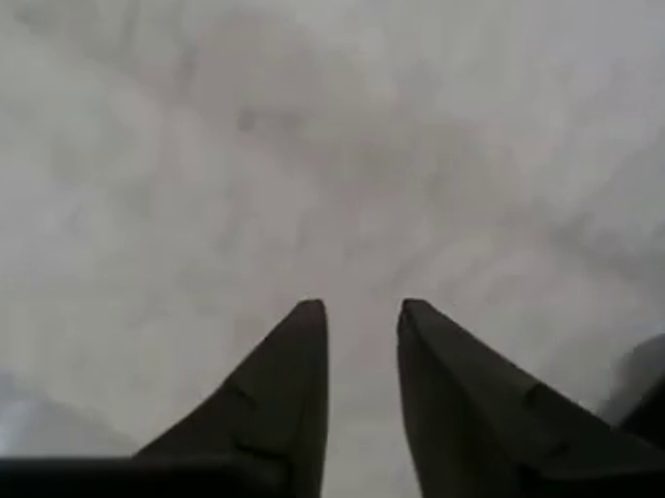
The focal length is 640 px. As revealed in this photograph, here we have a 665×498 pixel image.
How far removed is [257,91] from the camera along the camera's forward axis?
189 mm

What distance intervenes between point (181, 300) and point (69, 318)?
38 millimetres

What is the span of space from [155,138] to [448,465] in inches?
5.68

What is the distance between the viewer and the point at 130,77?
0.602 ft

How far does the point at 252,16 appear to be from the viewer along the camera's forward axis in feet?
0.594

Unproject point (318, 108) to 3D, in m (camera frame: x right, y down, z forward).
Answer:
(-0.004, -0.043, 0.192)

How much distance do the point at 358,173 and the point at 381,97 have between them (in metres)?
0.025

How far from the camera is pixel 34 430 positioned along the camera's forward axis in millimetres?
225

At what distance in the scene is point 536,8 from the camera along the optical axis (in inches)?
7.33

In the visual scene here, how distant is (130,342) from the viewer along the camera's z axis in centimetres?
21.3

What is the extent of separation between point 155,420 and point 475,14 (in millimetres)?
171

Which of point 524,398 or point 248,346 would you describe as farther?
point 248,346

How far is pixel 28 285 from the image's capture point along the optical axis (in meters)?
0.203

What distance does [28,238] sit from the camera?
0.198 meters

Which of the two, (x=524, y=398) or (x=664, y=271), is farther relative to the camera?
(x=664, y=271)

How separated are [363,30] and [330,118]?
2.8 cm

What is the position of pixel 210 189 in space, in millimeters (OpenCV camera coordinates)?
(-39, -19, 198)

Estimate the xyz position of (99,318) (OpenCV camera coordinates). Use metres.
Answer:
(-0.078, 0.023, 0.209)

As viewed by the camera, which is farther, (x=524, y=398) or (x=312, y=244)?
(x=312, y=244)

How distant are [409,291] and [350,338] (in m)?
0.026

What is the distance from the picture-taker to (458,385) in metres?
0.074
